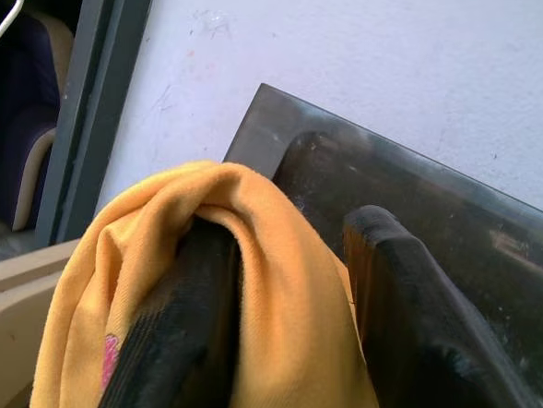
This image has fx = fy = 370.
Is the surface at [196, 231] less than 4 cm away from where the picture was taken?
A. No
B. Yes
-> A.
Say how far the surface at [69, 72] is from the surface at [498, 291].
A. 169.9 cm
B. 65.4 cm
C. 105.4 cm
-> B.
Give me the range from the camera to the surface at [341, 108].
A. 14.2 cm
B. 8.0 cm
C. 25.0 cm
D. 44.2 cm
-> D.
